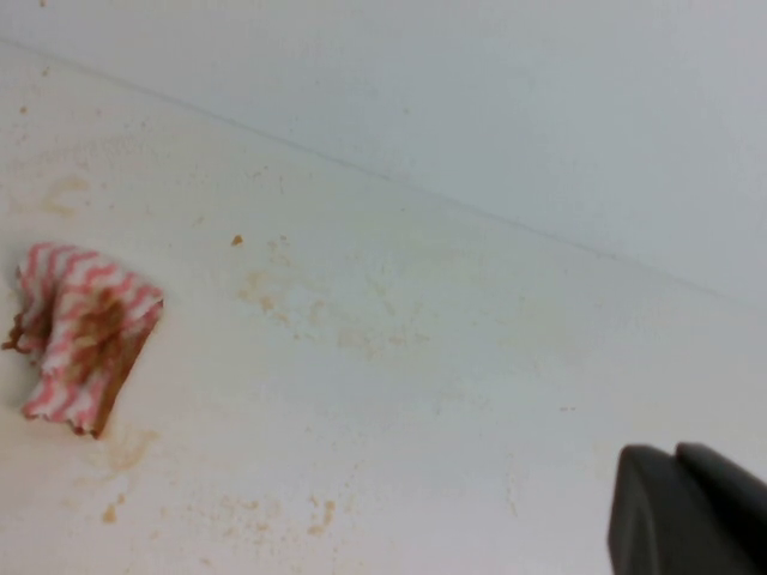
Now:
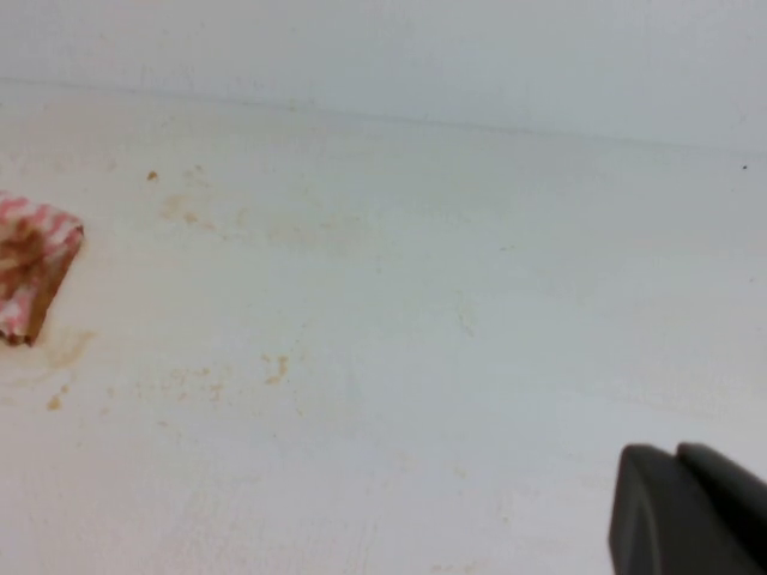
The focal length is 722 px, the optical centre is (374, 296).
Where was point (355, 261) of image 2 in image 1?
[418, 394]
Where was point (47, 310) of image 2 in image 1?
[116, 398]
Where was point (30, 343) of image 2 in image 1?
[96, 435]
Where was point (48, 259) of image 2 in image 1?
[125, 334]
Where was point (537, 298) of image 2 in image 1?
[587, 481]
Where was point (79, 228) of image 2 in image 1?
[160, 302]
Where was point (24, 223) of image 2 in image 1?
[108, 293]
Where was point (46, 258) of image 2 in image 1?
[123, 333]
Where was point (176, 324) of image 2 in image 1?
[235, 438]
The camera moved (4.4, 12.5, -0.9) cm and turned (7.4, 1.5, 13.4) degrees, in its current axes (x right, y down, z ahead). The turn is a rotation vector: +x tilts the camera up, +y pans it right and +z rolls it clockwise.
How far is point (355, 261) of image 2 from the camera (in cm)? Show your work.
Match in image 1: (418, 394)
Lens distortion: small
Without the rotation = (418, 394) rotated by (-7.4, -1.5, -13.4) degrees = (433, 479)
Disparity in y = 479 - 261 = 218 px
Pixels from centre = 479 - 296 = 183 px
Depth = (focal length * move down - pixels from centre * move ahead) / disparity = (722 * 12.5 - 183 * (-0.9)) / 218 = (9025 - (-164.7)) / 218 = 9189.7 / 218 = 42.2 cm
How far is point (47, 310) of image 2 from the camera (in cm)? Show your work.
Match in image 1: (116, 398)
Lens distortion: small
Without the rotation = (116, 398) rotated by (-7.4, -1.5, -13.4) degrees = (129, 559)
Disparity in y = 559 - 310 = 249 px
Pixels from centre = 559 - 296 = 263 px
Depth = (focal length * move down - pixels from centre * move ahead) / disparity = (722 * 12.5 - 263 * (-0.9)) / 249 = (9025 - (-236.7)) / 249 = 9261.7 / 249 = 37.2 cm
